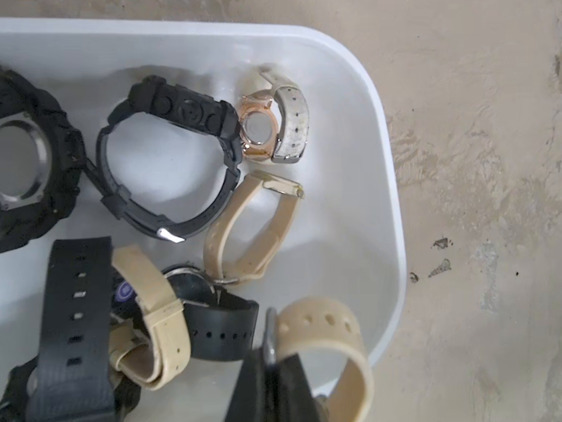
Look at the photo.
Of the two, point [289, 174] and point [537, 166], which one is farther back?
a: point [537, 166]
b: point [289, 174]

a

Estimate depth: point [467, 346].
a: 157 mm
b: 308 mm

b

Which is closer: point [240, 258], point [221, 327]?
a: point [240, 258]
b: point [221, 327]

b

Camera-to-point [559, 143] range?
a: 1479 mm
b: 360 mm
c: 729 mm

b

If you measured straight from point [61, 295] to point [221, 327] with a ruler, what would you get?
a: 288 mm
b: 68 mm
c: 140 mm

b

